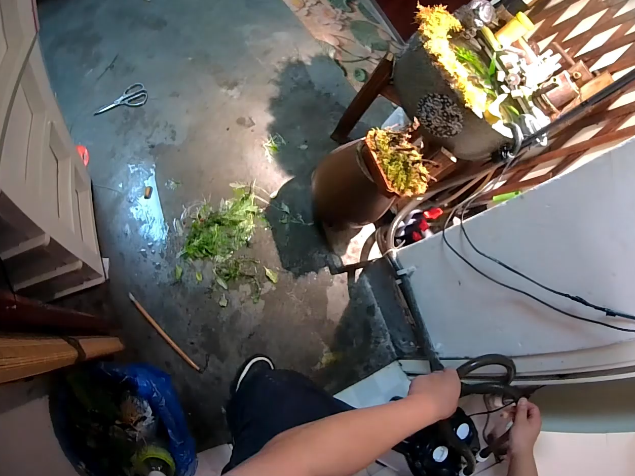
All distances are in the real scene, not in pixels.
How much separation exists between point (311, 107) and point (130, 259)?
0.743 meters

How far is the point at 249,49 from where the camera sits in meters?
0.983

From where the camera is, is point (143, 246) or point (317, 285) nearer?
point (143, 246)

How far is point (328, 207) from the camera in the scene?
0.764 metres

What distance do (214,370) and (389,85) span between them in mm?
858

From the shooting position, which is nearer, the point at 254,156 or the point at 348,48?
the point at 254,156

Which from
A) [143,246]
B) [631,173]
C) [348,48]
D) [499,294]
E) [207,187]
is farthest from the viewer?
[348,48]

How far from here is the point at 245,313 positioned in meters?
0.751

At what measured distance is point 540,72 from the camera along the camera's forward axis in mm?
564

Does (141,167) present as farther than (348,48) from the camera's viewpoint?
No

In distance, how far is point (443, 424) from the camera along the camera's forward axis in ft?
1.585

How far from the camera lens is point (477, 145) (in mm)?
603

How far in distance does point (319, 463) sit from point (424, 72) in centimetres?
67.6

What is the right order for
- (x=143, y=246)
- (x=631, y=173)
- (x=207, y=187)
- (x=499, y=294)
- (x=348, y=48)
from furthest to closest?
(x=348, y=48) → (x=207, y=187) → (x=143, y=246) → (x=499, y=294) → (x=631, y=173)

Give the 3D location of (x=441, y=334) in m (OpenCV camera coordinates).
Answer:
(0.283, 0.230, 0.666)

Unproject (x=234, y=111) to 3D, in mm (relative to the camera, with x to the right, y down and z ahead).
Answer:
(-271, -389, 900)

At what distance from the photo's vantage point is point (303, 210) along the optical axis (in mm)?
869

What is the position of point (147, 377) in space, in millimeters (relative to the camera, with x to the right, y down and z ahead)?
(-285, 225, 416)

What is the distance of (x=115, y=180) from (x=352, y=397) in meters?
0.867

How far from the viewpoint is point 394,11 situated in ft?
4.428

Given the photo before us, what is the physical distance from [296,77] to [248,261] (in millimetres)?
672

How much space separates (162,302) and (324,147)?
666 millimetres

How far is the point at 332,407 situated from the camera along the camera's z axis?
0.377 meters
